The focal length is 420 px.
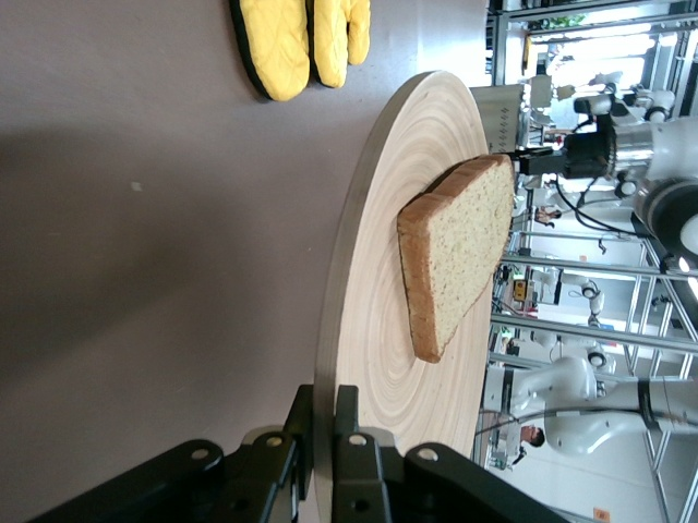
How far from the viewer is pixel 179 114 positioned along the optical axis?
0.965 feet

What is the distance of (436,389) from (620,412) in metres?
0.840

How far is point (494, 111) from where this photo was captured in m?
0.868

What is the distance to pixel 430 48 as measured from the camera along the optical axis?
84.0 cm

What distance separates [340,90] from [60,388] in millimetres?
420

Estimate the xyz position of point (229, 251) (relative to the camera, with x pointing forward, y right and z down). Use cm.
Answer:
(35.7, -10.4, -1.3)

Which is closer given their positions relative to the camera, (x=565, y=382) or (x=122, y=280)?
(x=122, y=280)

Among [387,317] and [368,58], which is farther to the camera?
[368,58]

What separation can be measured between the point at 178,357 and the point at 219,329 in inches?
1.82

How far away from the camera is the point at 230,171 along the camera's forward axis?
13.69 inches

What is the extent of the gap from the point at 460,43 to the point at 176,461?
48.04 inches

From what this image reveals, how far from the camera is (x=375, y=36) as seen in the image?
59.1 cm

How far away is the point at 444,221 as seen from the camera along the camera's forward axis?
24.7 cm

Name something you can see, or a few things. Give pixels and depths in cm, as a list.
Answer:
- bread [458, 251]: 27.5 cm
- plate [376, 328]: 23.5 cm

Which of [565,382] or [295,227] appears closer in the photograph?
[295,227]

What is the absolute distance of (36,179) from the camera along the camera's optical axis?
21.6 cm

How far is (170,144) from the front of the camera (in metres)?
0.290

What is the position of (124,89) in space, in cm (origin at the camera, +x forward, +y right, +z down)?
(25.5, -13.8, -10.7)
